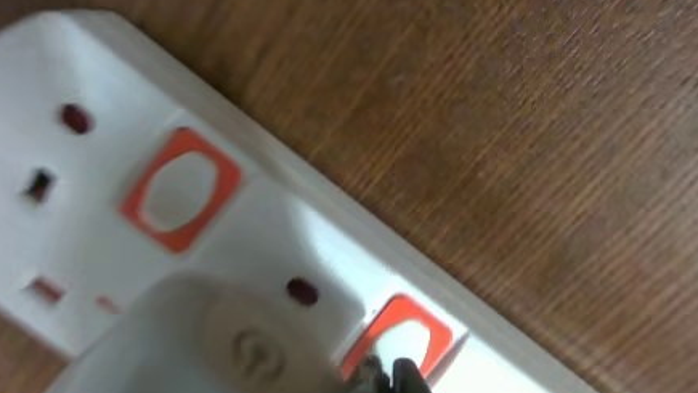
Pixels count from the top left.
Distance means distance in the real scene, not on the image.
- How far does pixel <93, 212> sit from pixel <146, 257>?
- 0.014 meters
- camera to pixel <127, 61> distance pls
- 0.105 meters
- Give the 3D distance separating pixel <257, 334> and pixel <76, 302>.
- 0.049 meters
